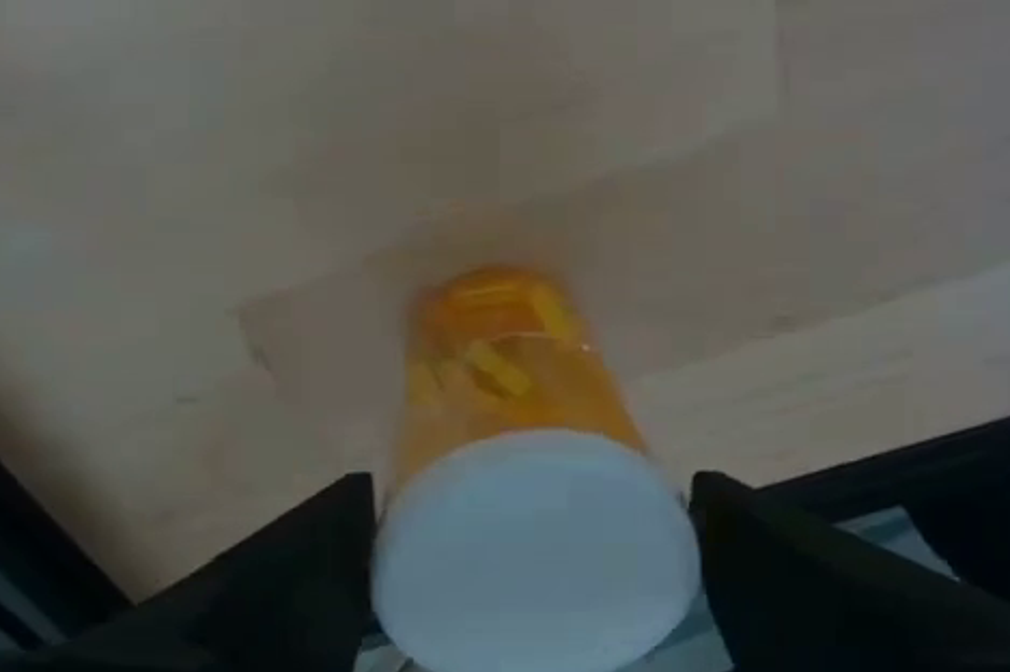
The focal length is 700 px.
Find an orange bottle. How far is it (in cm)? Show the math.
Pixel: (520, 498)
Edges: (373, 563), (632, 420)
Apparent span = sqrt((632 - 373)**2 + (563 - 420)**2) = 296 px
True span ~ 3.6 cm
Depth = focal length * true span / apparent span = 700 * 3.6 / 296 = 8.5 cm
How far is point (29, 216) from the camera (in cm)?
12.1
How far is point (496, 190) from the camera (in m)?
0.123
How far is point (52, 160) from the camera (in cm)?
11.6
